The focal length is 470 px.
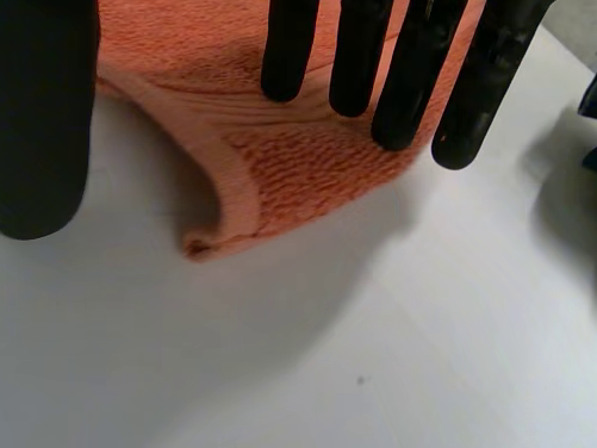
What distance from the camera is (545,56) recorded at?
451 millimetres

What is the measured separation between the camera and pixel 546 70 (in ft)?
1.345

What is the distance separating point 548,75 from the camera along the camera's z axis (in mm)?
402

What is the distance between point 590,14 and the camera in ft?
1.720
